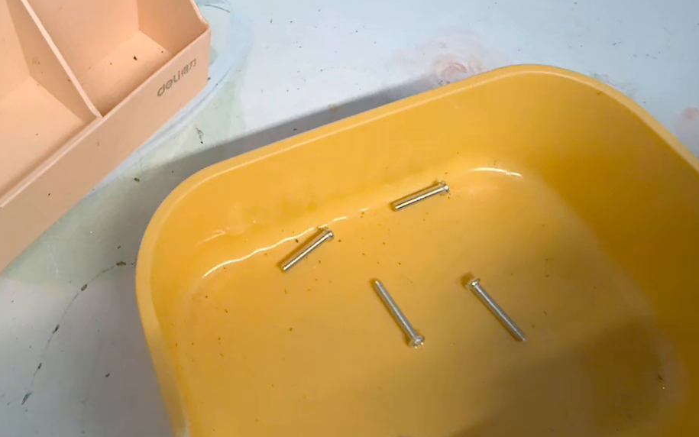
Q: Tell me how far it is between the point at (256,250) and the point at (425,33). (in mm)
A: about 202 millimetres
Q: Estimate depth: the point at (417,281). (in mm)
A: about 283 millimetres
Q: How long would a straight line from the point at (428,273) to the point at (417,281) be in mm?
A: about 8 millimetres
